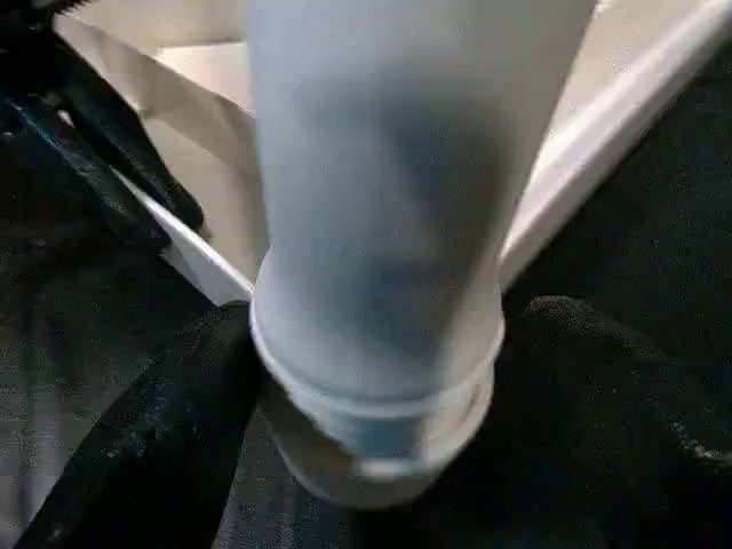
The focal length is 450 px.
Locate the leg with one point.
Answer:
[378, 206]

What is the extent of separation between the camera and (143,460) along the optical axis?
0.06 m
